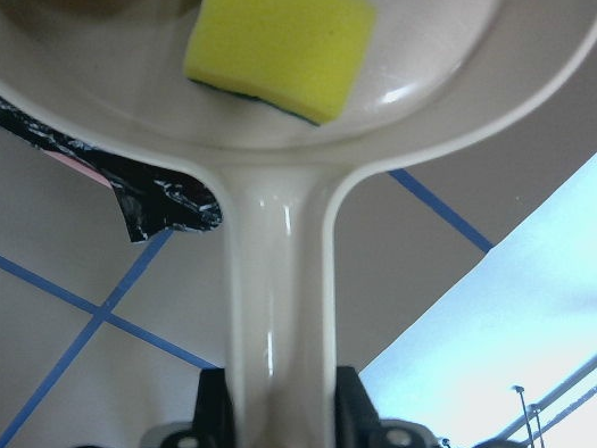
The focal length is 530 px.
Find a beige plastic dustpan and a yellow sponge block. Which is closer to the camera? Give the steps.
Beige plastic dustpan: at (278, 270), depth ≈ 15.0 cm
Yellow sponge block: at (280, 52), depth ≈ 17.8 cm
Compare the depths: 15.0 < 17.8
Closer to the camera: beige plastic dustpan
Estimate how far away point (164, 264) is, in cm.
42.6
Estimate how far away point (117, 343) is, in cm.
46.1
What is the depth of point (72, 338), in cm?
45.2
